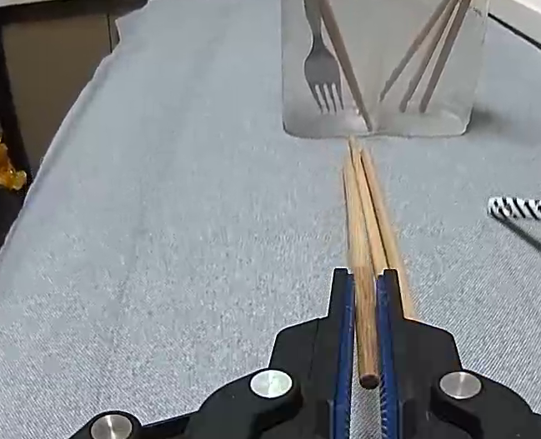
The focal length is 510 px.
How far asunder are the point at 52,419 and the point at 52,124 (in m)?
0.84

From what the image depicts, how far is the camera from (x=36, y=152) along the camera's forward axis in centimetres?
94.0

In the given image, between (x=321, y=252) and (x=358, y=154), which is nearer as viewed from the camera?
(x=321, y=252)

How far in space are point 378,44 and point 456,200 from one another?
12.1 cm

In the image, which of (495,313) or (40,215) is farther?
(40,215)

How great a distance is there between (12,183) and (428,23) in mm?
844

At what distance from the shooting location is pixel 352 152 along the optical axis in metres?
0.34

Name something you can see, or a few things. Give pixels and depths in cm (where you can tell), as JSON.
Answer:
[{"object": "clear plastic holder", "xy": [388, 31]}, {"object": "metal fork", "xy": [321, 81], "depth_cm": 34.5}]

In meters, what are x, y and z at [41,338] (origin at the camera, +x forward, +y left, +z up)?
(0.212, 0.105, -0.055)

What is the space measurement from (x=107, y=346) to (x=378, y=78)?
0.25 meters

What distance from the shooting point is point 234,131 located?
374 millimetres

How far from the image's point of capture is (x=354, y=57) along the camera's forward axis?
33.4 cm

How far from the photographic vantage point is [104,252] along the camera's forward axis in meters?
0.26

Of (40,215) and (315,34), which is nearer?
(40,215)

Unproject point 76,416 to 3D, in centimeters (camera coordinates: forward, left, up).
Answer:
(17.9, 7.7, -7.7)

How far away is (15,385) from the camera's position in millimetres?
190

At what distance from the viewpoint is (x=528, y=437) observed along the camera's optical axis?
6.0 centimetres

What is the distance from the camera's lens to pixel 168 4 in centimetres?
73.1
